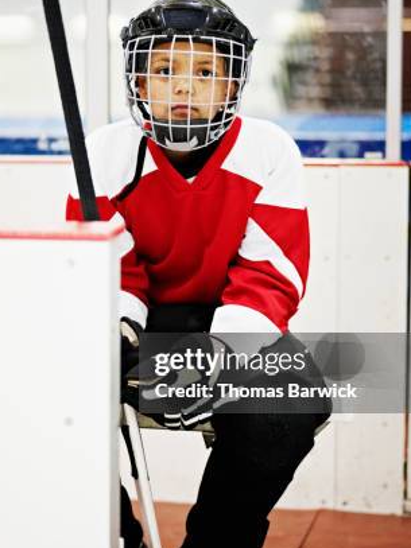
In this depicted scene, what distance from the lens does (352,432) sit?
2.96 m

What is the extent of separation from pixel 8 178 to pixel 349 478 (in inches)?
48.0

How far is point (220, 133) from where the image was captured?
5.97ft

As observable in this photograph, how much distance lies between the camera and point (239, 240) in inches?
75.0

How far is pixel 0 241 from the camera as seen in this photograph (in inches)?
55.9

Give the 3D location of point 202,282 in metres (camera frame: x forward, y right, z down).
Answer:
(1.93, 0.00, 0.01)

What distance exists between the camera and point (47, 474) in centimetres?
146

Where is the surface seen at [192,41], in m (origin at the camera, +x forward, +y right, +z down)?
(1.77, -0.02, -0.38)

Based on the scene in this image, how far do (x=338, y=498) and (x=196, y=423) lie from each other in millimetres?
1303

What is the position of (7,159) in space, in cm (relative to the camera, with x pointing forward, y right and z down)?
(299, -54, -31)

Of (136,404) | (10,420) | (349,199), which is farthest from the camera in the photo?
(349,199)

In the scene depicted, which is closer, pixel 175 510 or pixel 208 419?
pixel 208 419

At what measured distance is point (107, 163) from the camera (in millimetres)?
1911

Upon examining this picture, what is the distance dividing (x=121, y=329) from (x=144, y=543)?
60 centimetres

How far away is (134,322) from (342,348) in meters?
0.64

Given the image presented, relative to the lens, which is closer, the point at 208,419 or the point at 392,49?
the point at 208,419

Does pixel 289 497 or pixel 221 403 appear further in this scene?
pixel 289 497

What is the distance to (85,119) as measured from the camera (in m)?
3.09

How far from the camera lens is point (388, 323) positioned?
2905 mm

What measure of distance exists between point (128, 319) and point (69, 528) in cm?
46

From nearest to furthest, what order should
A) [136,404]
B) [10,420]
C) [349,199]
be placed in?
[10,420]
[136,404]
[349,199]

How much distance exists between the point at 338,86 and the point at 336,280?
2.08 ft

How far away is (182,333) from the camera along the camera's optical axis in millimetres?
1901
